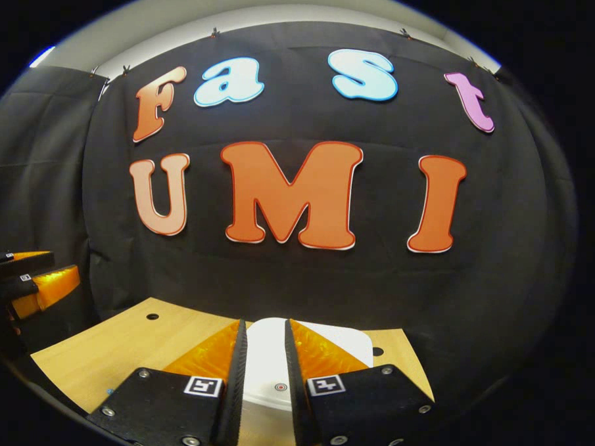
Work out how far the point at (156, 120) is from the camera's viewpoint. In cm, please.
About 55.5 cm.
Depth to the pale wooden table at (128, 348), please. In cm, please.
The camera is 33.4 cm from the pale wooden table at (128, 348).
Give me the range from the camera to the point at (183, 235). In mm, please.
It's about 617 mm away.
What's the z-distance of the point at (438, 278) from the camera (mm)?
Somewhere near 526 mm.
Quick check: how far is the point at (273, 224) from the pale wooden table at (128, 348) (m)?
About 0.558 m.
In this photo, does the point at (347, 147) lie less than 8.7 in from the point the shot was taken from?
no
